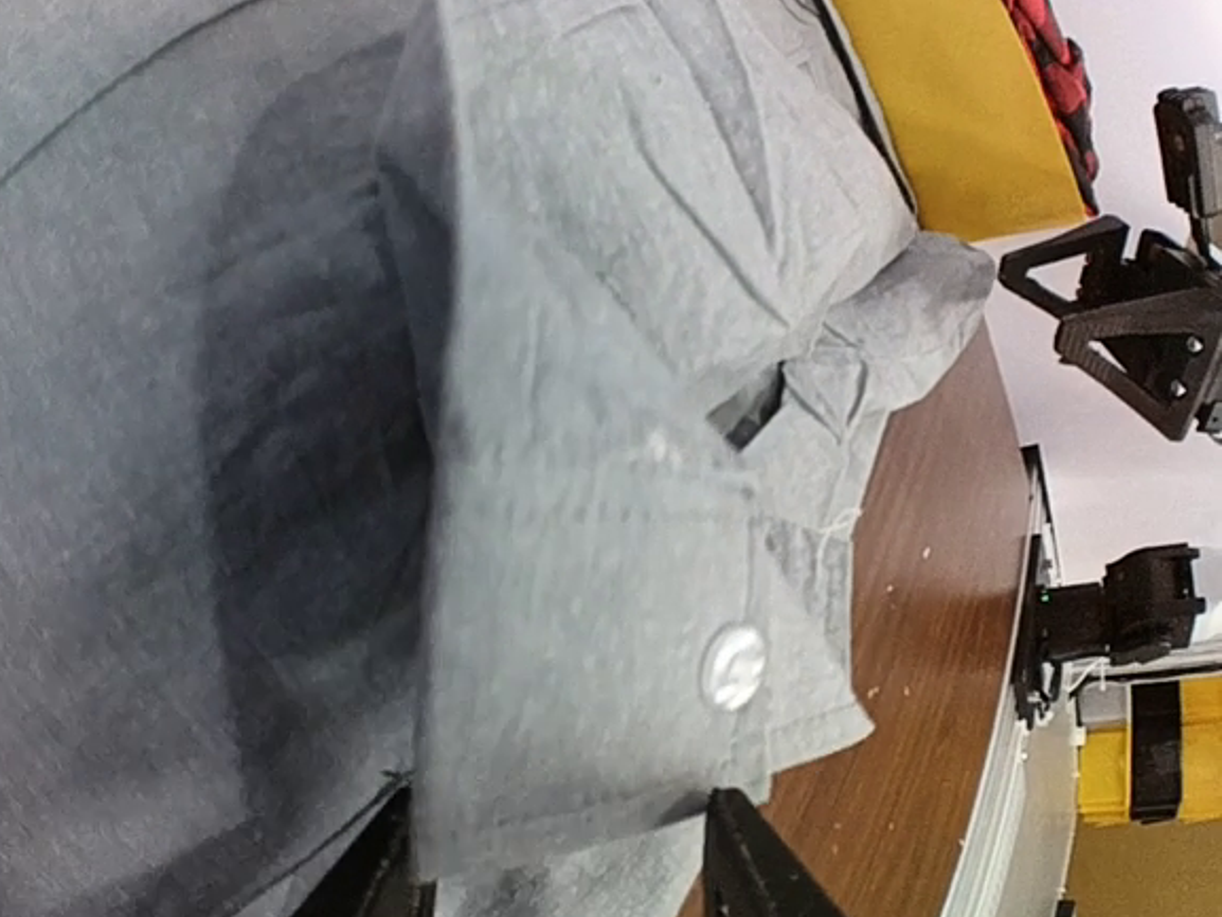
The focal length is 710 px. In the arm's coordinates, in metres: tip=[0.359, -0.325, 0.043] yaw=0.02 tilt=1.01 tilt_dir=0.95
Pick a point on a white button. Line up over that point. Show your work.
White button: at (731, 666)
Where the gripper would land: (570, 823)
Offset right in the picture ≈ 0.024 m
Offset up in the picture ≈ 0.024 m
Picture right, in the arm's axes = (cos(yaw), sin(yaw)) = (cos(0.02), sin(0.02)) = (1.000, 0.020)
Picture up, in the arm's axes = (-sin(yaw), cos(yaw)) = (-0.020, 1.000)
Move = offset right × picture right + offset up × picture up = 0.024 × (1.000, 0.020) + 0.024 × (-0.020, 1.000) = (0.024, 0.024) m
Goal = tip + move = (0.359, -0.325) + (0.024, 0.024) = (0.383, -0.301) m
Distance to move = √(0.024² + 0.024²) = 0.034 m
Lined up before the move (within 0.02 m)? 0.034 ≥ 0.02, so no
